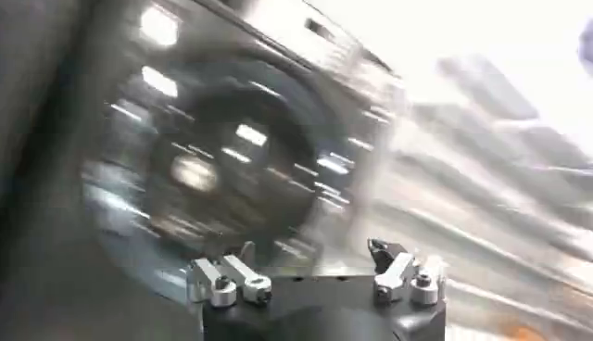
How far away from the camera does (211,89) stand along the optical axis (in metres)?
0.726

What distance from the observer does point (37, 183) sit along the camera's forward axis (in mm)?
565

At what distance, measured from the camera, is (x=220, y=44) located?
0.690 metres

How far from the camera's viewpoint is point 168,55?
65.1 centimetres

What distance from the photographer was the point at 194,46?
66.6 centimetres

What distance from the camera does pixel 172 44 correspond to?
2.123 feet

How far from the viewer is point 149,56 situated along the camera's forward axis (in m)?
0.639

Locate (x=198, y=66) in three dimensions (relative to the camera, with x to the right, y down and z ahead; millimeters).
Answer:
(-229, -248, 689)

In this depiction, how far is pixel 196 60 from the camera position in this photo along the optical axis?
68.1 cm

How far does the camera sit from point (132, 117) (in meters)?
0.661
